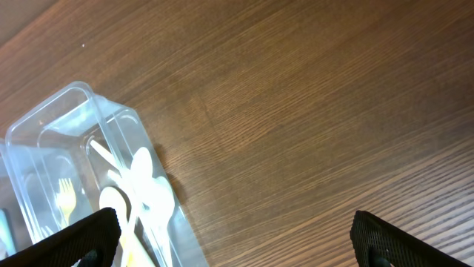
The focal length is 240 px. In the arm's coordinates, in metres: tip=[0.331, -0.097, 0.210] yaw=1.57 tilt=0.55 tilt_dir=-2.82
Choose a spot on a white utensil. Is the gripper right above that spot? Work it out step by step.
White utensil: at (111, 199)
Spot straight below the gripper: (268, 175)
Gap right in the picture ≈ -0.227 m
Gap up in the picture ≈ -0.041 m
Picture right, in the arm's axes = (cos(yaw), sin(yaw)) = (cos(1.57), sin(1.57)) = (0.001, 1.000)
Picture up, in the arm's axes = (-sin(yaw), cos(yaw)) = (-1.000, 0.001)
Move = gap right * picture right + gap up * picture up = -0.227 * (0.001, 1.000) + (-0.041) * (-1.000, 0.001) = (0.041, -0.227) m
New position = tip + move = (0.331, -0.097) + (0.041, -0.227) = (0.372, -0.324) m
Length of the move = sqrt(0.041^2 + (-0.227)^2) = 0.231 m
Lined up (within 0.02 m)? 0.231 >= 0.02, so no
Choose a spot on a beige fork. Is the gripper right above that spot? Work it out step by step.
Beige fork: at (67, 196)
Spot straight below the gripper: (268, 175)
Gap right in the picture ≈ -0.314 m
Gap up in the picture ≈ -0.041 m
Picture right, in the arm's axes = (cos(yaw), sin(yaw)) = (cos(1.57), sin(1.57)) = (0.001, 1.000)
Picture up, in the arm's axes = (-sin(yaw), cos(yaw)) = (-1.000, 0.001)
Move = gap right * picture right + gap up * picture up = -0.314 * (0.001, 1.000) + (-0.041) * (-1.000, 0.001) = (0.041, -0.314) m
New position = tip + move = (0.331, -0.097) + (0.041, -0.314) = (0.372, -0.411) m
Length of the move = sqrt(0.041^2 + (-0.314)^2) = 0.317 m
Lined up (within 0.02 m)? 0.317 >= 0.02, so no
